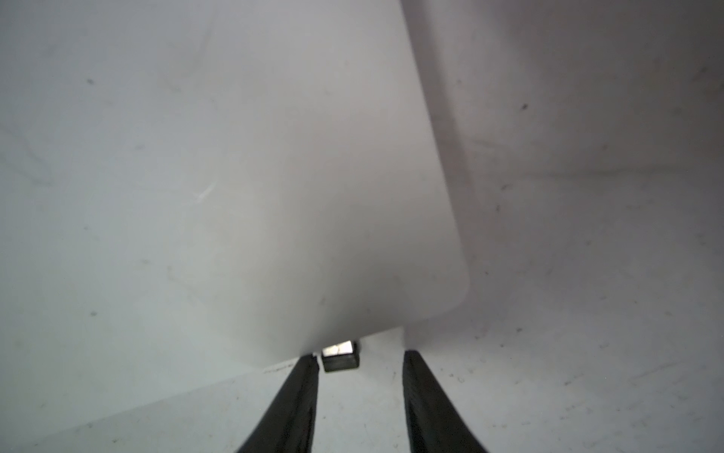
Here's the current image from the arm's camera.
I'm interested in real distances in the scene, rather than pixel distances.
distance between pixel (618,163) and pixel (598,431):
0.122 m
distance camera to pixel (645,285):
0.091 m
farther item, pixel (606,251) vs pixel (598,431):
Pixel (598,431)
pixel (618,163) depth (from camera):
0.076 m
